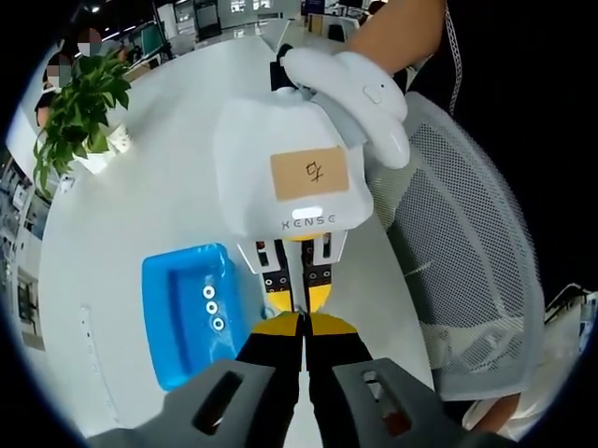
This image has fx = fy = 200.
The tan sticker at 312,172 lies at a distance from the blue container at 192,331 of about 251 mm.
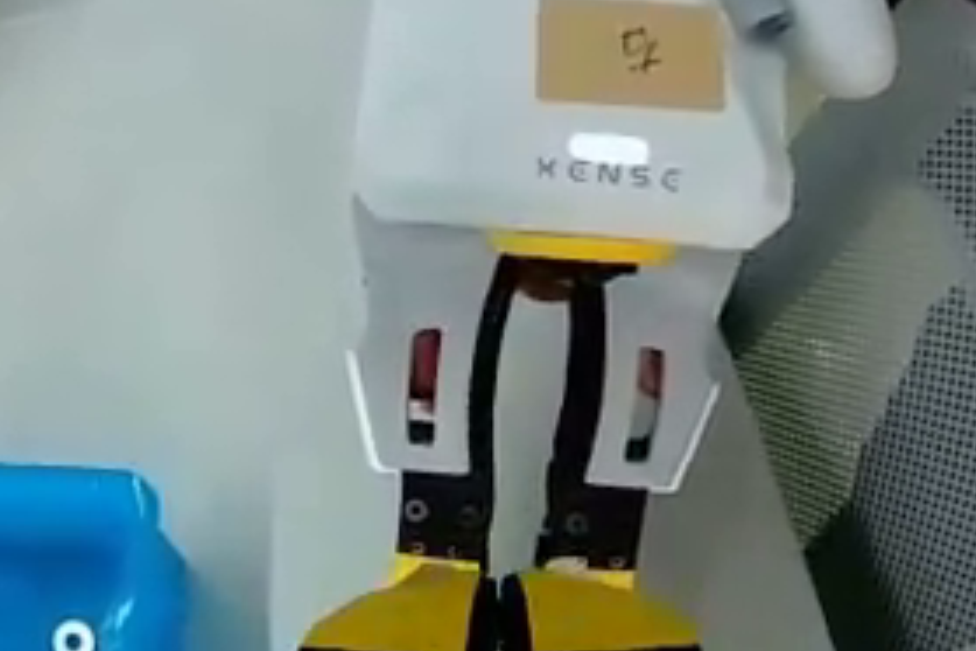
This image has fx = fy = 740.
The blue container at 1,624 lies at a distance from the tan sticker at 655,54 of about 267 mm.
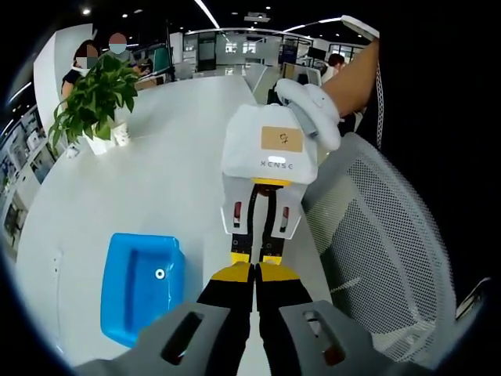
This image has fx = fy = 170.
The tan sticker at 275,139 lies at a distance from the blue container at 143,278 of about 268 mm.
